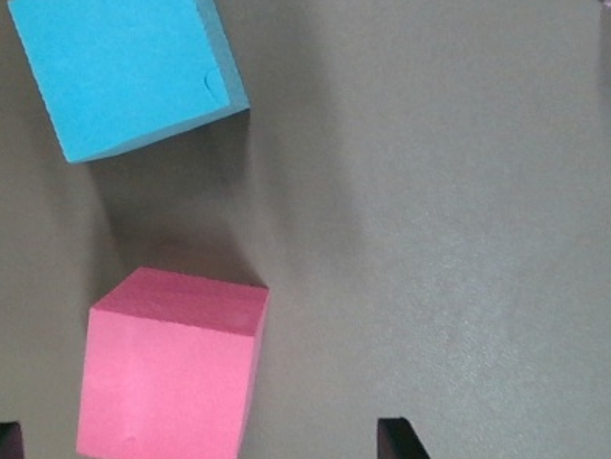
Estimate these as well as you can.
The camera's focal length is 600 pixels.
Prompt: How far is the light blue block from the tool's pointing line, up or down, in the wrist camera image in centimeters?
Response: 10.9 cm up

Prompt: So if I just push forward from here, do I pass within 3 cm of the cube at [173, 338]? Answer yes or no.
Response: yes

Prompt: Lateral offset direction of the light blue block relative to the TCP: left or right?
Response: left

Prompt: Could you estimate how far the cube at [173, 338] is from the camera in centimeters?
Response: around 21.1 cm

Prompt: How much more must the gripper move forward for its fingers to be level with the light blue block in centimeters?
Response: around 4.7 cm

